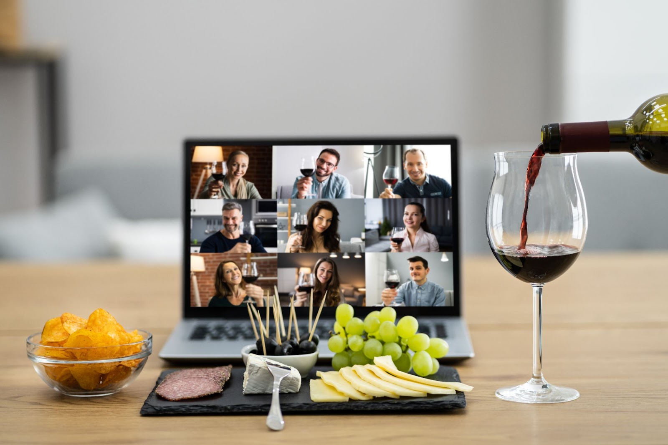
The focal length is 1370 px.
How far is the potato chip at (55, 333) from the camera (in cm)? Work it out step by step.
Endpoints: (55, 317), (55, 346)
Actual size ~ 2.7 cm
Apparent size = 346 - 317 = 29 px
Depth = focal length * actual size / apparent size = 1370 * 2.7 / 29 = 127.6 cm
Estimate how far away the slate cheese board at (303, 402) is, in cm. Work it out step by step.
Endpoints: (147, 398), (465, 396)
Actual size ~ 28.2 cm
Apparent size = sqrt((465 - 147)**2 + (398 - 396)**2) = 318 px
Depth = focal length * actual size / apparent size = 1370 * 28.2 / 318 = 121.5 cm
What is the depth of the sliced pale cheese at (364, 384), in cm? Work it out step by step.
Endpoints: (343, 367), (394, 397)
Actual size ~ 5.3 cm
Apparent size = sqrt((394 - 343)**2 + (397 - 367)**2) = 59 px
Depth = focal length * actual size / apparent size = 1370 * 5.3 / 59 = 123.1 cm
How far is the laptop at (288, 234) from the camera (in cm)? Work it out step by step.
Endpoints: (159, 354), (475, 354)
Actual size ~ 33.2 cm
Apparent size = 475 - 159 = 316 px
Depth = focal length * actual size / apparent size = 1370 * 33.2 / 316 = 143.9 cm
